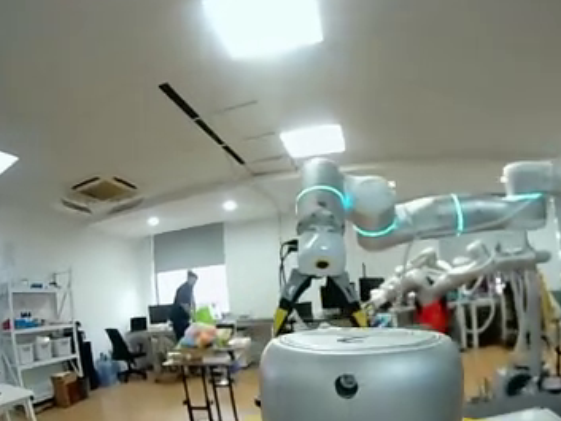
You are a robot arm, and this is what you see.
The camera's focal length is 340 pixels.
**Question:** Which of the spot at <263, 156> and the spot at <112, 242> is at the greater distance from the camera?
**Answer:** The spot at <112, 242>.

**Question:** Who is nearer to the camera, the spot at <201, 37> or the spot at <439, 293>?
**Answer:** The spot at <439, 293>.

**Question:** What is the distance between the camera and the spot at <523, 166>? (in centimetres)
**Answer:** 65 centimeters.

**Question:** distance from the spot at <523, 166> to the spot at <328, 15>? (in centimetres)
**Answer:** 158 centimeters.

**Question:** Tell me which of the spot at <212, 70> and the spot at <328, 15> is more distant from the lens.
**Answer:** The spot at <212, 70>.

